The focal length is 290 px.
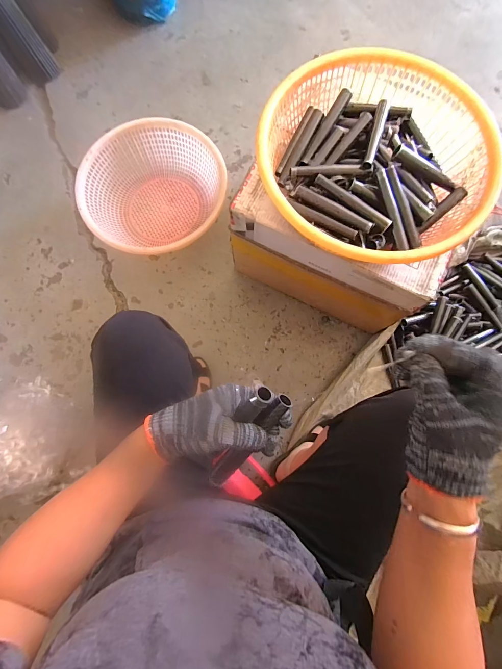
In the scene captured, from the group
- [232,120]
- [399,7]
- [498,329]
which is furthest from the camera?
[399,7]

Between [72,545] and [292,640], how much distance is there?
204 mm

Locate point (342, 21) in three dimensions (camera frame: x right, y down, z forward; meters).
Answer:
(0.331, -1.136, 1.070)

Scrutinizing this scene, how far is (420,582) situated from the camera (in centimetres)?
26.1

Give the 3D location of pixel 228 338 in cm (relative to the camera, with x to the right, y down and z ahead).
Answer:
(-6.6, 1.3, 85.2)

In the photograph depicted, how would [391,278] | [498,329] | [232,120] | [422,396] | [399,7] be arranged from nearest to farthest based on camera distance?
[422,396] < [391,278] < [498,329] < [232,120] < [399,7]

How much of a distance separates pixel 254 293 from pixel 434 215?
0.487 m

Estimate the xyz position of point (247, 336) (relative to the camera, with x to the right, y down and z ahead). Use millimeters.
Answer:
(-11, 5, 850)

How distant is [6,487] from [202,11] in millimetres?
1562

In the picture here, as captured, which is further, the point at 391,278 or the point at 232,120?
the point at 232,120

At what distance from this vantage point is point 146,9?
38.75 inches

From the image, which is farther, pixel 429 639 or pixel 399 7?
pixel 399 7

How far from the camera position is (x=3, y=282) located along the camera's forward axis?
0.873 m

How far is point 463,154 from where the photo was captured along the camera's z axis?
0.544 meters

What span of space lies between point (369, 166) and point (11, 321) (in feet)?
3.279

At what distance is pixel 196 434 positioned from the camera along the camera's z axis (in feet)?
0.934

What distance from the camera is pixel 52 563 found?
0.861 ft

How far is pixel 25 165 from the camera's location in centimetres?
95.0

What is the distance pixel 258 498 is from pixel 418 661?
0.978ft

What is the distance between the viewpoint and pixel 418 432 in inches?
9.81

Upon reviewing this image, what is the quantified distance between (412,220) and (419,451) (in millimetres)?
425

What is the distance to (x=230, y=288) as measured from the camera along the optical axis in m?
0.882
